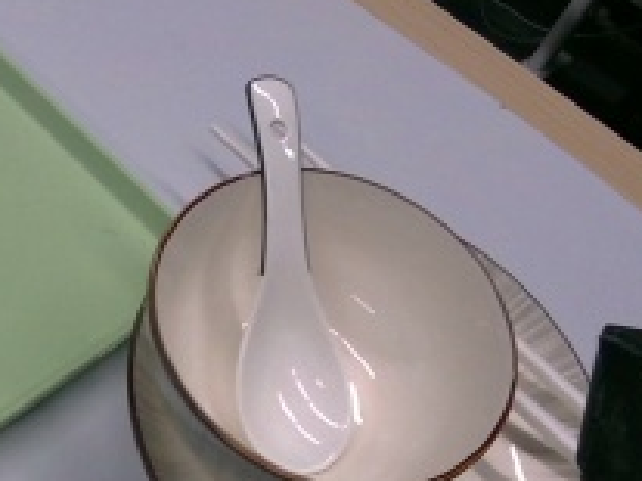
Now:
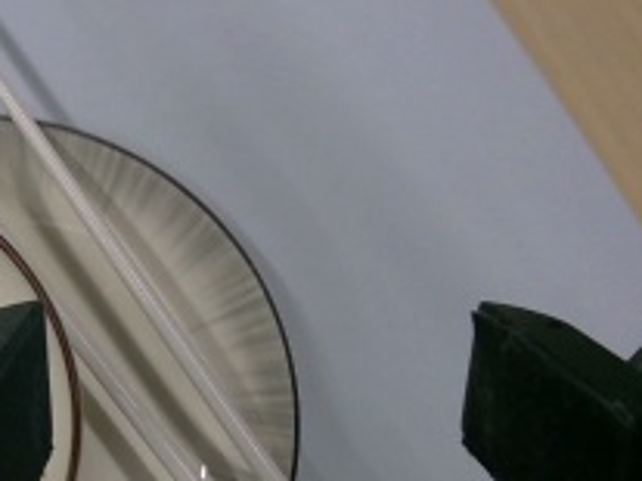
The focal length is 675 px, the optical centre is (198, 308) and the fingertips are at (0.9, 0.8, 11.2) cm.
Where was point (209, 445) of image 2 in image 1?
[519, 431]
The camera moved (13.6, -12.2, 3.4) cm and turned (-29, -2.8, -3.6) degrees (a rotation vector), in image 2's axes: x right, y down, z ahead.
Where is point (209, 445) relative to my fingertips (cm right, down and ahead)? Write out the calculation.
Match in image 1: (519, 431)
Lens distortion: small
With the camera's turn undone = (519, 431) rotated by (29, 2.8, 3.6) degrees = (574, 102)
Disparity in x = 574 - 209 = 365 px
Pixels from centre = 574 - 198 = 376 px
Depth = (focal length * move right - pixels from centre * move ahead) / disparity = (675 * 13.6 - 376 * 3.4) / 365 = (9180 - 1278.4) / 365 = 7901.6 / 365 = 21.6 cm
Right of the camera = (x - centre x) * depth / focal length = (209 - 198) * 21.6 / 675 = 0.4 cm
Down from the camera = (y - centre y) * depth / focal length = (445 - 308) * 21.6 / 675 = 4.4 cm
Offset = (right, down, depth) - fingertips = (0.4, 4.4, 21.6) - (0.9, 0.8, 11.2) = (-0.5, 3.6, 10.4) cm
Would closing now pinch that exact spot? no
